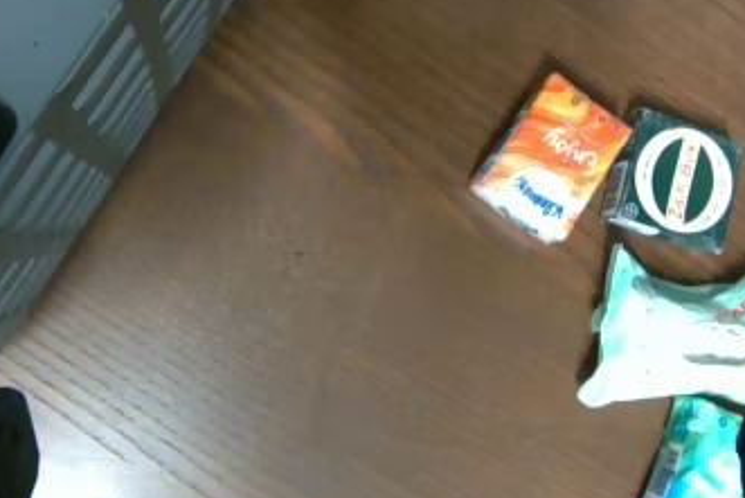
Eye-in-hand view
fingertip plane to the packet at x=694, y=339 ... 22.3 cm
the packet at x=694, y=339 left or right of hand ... right
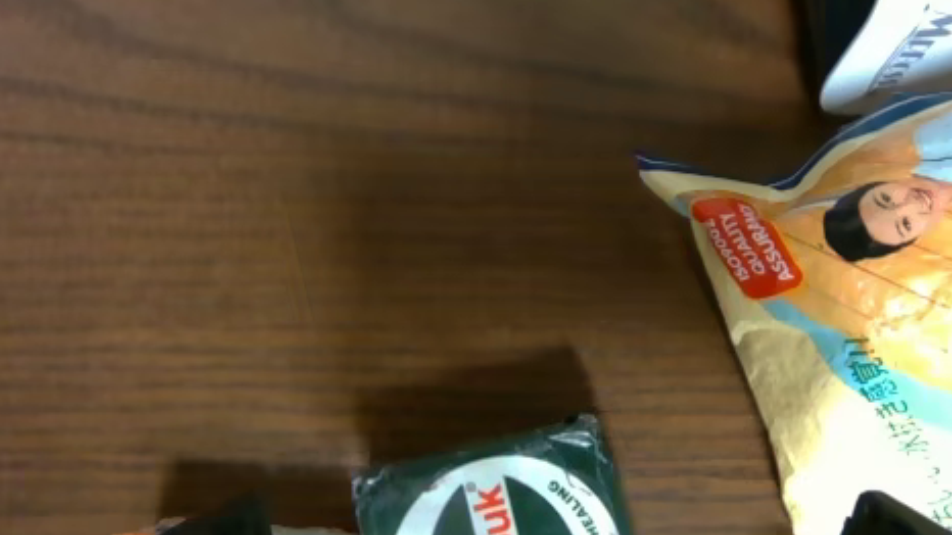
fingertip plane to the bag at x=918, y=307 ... 5.2 cm
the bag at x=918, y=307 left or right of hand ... right
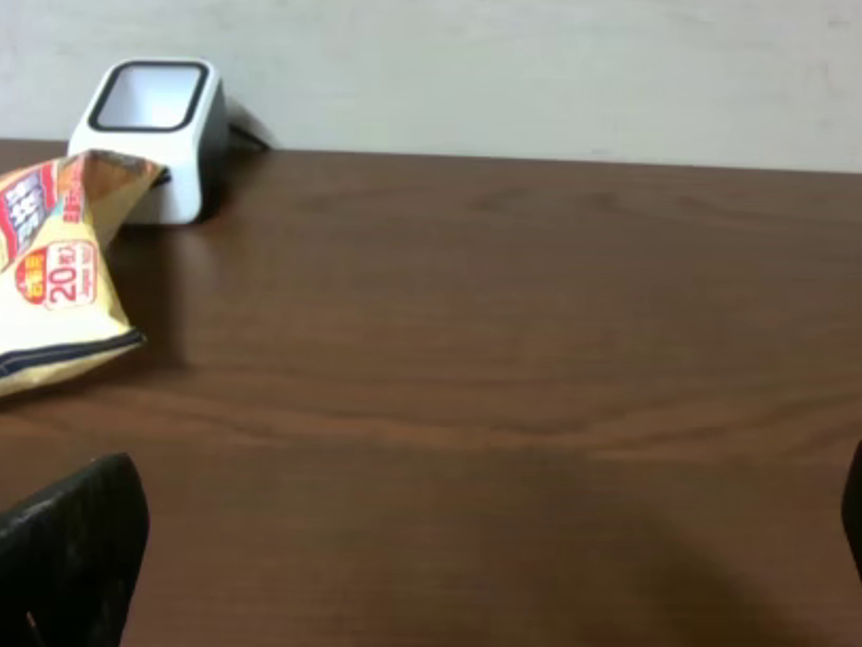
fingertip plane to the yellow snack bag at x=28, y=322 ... 19.2 cm
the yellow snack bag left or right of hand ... left
